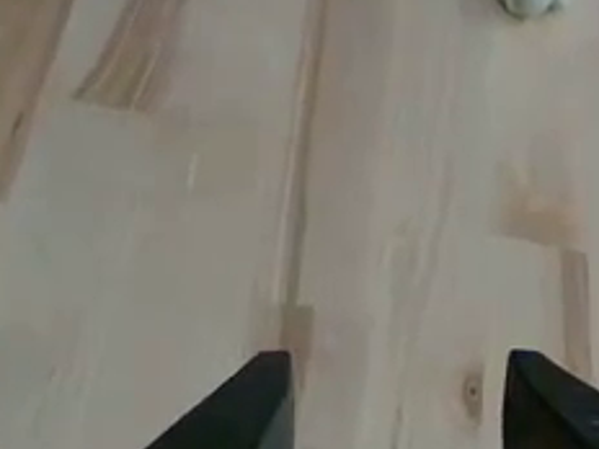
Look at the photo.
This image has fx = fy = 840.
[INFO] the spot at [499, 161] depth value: 13.6 in.
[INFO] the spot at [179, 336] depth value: 11.1 in.
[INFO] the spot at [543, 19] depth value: 15.4 in.
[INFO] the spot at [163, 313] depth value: 11.2 in.
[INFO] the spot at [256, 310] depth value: 11.5 in.
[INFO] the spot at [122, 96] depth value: 12.7 in.
